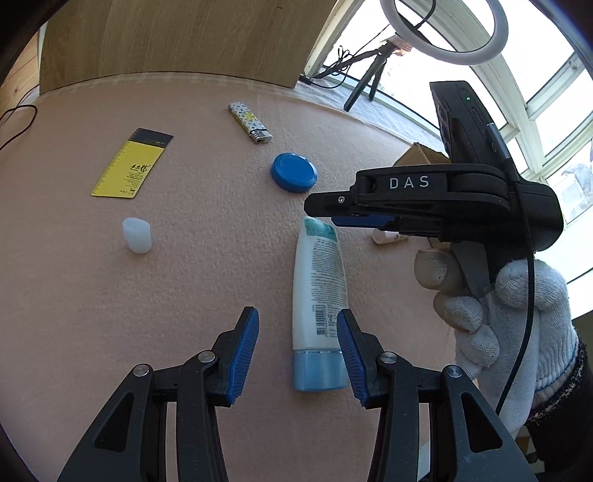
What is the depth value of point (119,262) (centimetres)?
The camera is 13.5 cm from point (119,262).

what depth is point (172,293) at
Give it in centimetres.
Roughly 14.6 cm from the viewpoint.

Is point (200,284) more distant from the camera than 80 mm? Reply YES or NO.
YES.

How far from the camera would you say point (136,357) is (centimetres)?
Estimated at 11.5 cm.

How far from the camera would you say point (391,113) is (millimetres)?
The depth is 516 mm.

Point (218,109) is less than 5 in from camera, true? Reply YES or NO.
NO.

